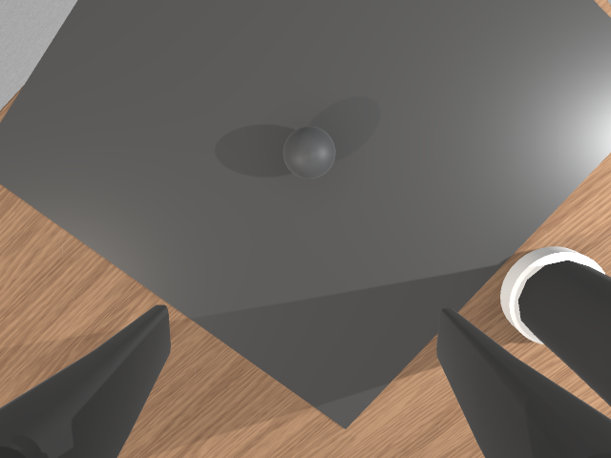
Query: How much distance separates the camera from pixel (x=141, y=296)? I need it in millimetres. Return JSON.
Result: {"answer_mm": 408}
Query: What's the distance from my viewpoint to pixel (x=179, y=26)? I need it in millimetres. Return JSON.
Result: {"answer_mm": 353}
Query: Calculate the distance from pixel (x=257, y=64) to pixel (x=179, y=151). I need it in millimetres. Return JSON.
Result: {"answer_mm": 99}
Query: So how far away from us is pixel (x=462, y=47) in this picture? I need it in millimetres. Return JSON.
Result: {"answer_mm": 358}
